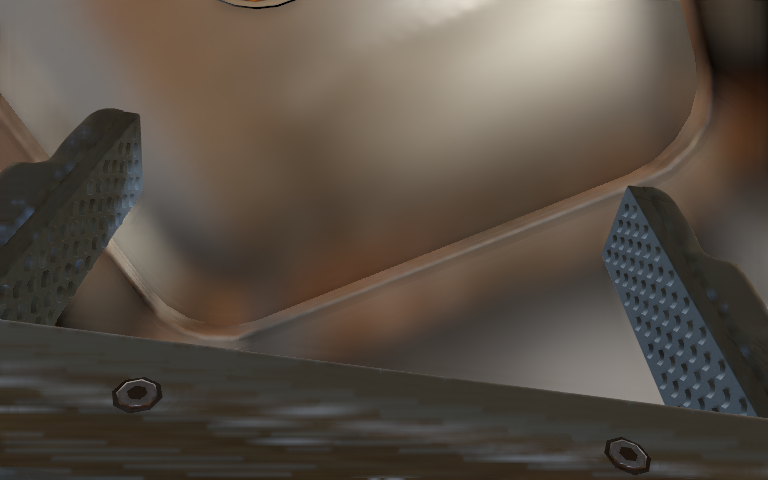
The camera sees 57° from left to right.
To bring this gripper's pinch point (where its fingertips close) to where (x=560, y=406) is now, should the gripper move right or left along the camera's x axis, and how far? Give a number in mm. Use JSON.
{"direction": "right", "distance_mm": 20}

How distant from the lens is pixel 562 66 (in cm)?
33.8

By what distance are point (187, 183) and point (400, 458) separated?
1.081ft

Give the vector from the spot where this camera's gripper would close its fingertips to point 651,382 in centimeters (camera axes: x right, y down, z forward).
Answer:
(10.2, 6.7, 10.3)

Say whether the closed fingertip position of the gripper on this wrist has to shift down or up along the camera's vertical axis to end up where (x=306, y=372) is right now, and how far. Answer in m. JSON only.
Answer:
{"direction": "down", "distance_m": 0.027}

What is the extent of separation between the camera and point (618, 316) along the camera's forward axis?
300 millimetres

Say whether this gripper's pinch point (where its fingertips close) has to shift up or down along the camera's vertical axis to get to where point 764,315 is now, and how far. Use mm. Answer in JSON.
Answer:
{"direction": "down", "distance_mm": 26}

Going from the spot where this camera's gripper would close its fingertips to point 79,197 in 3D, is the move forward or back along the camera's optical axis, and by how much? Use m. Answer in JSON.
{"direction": "back", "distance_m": 0.037}

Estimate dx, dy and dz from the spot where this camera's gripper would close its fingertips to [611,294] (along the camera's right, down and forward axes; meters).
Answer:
(0.102, 0.037, 0.149)

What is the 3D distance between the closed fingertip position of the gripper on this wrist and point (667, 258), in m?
0.06

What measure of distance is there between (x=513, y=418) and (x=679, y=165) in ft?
1.04

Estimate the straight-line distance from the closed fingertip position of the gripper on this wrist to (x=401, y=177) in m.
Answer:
0.21

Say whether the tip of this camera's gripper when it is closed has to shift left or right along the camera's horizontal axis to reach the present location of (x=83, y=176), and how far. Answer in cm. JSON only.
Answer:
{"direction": "left", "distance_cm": 5.5}

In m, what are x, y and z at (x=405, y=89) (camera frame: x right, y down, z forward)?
(0.011, -0.074, 0.346)

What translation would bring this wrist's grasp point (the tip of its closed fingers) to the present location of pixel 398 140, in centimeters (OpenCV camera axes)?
(0.8, -3.9, 19.6)

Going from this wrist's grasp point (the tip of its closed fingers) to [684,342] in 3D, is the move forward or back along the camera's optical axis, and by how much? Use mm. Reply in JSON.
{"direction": "back", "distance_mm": 39}

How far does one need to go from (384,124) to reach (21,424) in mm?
302

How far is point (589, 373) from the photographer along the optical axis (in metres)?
0.28

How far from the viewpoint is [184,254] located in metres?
0.40

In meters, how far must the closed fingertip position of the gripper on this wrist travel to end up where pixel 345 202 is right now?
0.22
